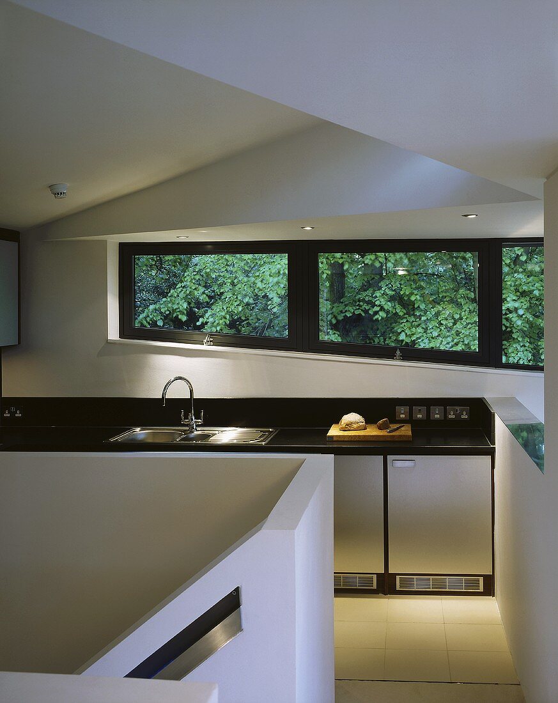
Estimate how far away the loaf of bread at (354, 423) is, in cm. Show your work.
Opposite edges: (338, 424), (365, 422)
Physical span ≈ 17.2 cm
Span in the image = √((365 - 338)² + (424 - 422)²) = 27 px
Focal length ≈ 680 px
Distance = focal length · physical span / span in the image = 680 · 17.2 / 27 = 433.2 cm
